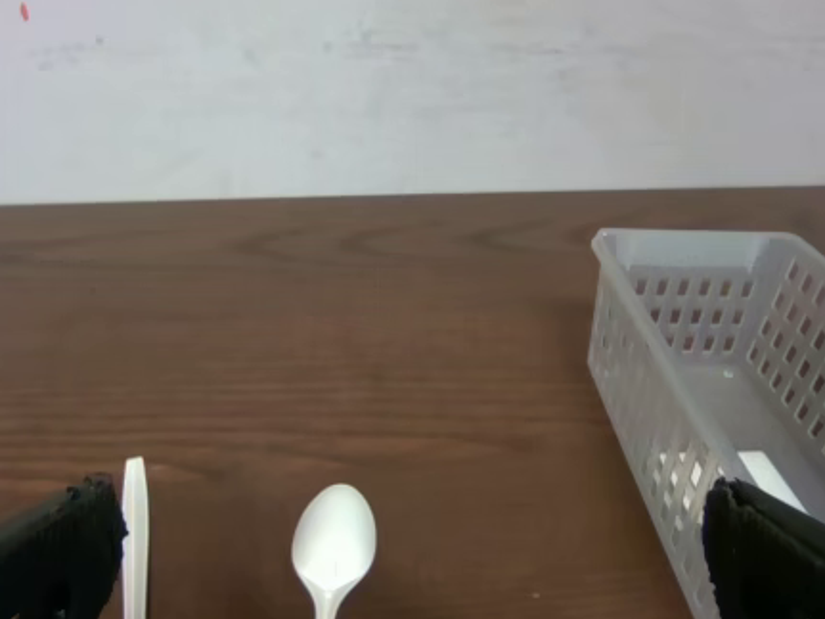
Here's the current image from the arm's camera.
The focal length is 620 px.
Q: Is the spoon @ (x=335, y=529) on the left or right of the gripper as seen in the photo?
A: left
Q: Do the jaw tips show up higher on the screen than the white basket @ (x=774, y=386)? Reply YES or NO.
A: NO
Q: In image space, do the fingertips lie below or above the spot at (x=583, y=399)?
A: below
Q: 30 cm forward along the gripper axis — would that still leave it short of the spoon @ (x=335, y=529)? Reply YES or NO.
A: NO
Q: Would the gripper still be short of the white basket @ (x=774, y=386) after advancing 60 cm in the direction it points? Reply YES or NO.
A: NO
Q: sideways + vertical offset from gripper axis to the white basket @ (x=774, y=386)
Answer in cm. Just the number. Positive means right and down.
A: 21.6, 13.7
